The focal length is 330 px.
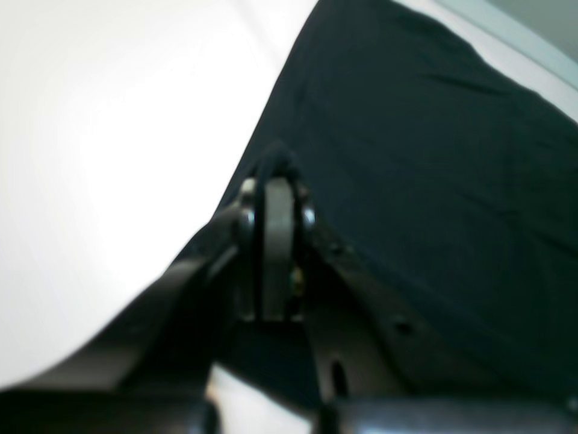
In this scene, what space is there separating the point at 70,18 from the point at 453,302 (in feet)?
1.205

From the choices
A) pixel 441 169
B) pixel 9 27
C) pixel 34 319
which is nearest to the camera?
pixel 34 319

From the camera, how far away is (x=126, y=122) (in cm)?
22.4

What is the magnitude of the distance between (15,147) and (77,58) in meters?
0.086

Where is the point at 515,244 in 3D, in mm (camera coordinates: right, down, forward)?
(199, 24, 301)

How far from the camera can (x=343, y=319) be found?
7.6cm

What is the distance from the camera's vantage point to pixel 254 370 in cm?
18.7

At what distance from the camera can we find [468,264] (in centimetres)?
27.4

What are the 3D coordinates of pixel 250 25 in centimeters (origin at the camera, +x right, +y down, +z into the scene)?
(-3.7, -18.1, 30.8)

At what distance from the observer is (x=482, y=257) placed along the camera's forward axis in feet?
0.925

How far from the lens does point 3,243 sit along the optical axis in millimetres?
169

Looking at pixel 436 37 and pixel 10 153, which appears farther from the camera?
pixel 436 37

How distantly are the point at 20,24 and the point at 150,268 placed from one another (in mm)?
212

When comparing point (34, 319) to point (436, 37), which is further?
point (436, 37)

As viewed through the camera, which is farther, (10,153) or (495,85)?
(495,85)

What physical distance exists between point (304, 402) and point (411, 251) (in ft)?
0.455

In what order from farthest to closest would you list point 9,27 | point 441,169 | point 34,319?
point 441,169
point 9,27
point 34,319

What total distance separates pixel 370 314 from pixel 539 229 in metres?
0.335

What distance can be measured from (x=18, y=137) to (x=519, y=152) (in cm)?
44.8

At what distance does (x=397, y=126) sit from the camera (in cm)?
31.7

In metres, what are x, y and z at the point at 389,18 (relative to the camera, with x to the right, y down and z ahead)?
(0.113, -0.225, 0.380)

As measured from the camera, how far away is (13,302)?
0.160 metres

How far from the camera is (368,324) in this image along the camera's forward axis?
2.56 inches
